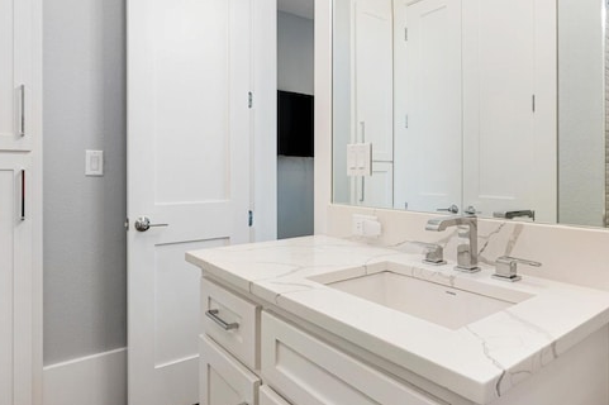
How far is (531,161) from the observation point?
1.05m

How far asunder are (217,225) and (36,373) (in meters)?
0.93

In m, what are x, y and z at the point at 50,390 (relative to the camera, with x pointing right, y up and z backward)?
(-1.06, -0.78, -1.78)

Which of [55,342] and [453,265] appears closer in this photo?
[453,265]

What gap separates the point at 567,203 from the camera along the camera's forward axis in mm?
942

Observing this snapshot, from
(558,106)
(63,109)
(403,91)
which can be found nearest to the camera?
(558,106)

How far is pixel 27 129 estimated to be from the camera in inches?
64.0

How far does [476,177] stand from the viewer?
3.85 ft

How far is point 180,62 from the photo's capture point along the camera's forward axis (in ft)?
6.17

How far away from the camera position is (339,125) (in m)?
1.59

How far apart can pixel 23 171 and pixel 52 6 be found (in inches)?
27.7

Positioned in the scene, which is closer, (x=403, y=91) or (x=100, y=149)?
(x=403, y=91)

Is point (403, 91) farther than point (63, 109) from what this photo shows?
No

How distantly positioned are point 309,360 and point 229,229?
1.36 metres

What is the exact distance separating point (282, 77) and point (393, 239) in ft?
9.75

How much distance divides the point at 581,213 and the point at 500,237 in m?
0.19

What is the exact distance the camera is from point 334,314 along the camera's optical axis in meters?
0.72

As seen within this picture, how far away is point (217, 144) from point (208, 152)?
0.20 ft

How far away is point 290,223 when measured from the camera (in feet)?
13.3

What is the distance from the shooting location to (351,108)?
156 cm

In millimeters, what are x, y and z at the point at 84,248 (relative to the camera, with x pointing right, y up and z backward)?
(-978, -202, -1853)

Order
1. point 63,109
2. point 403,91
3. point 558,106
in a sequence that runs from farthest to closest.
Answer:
point 63,109 → point 403,91 → point 558,106

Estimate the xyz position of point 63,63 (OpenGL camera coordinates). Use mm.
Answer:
(-1033, 598, -1742)
